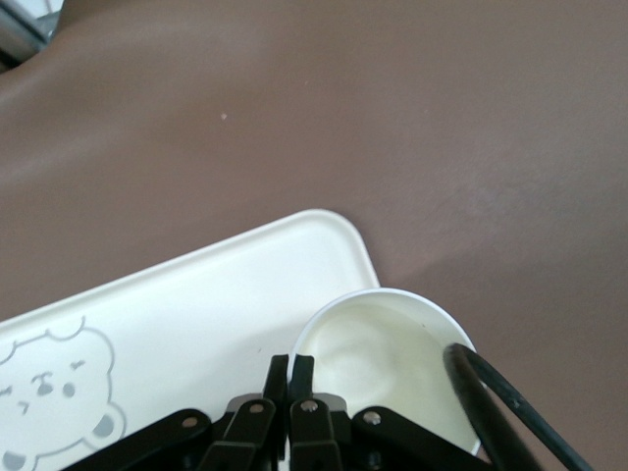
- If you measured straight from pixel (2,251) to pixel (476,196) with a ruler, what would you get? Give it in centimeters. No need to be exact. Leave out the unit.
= 34
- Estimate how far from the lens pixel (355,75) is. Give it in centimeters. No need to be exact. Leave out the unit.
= 27
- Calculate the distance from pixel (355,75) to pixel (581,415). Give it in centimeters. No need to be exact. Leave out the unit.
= 27
